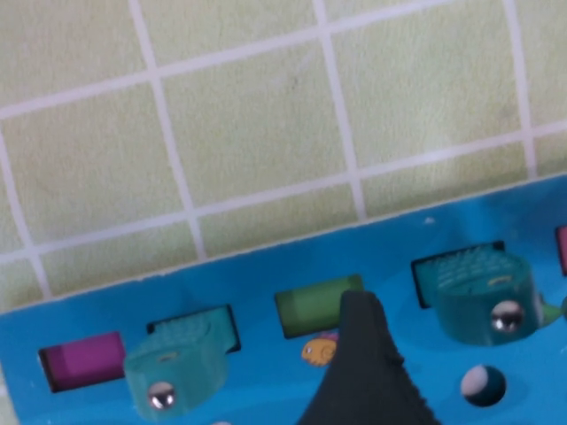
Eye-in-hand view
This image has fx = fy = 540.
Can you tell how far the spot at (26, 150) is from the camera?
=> 0.149 m
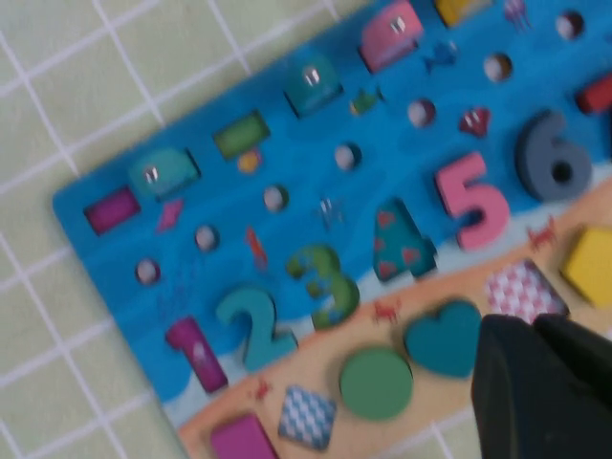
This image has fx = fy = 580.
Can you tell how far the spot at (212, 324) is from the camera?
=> 0.267 m
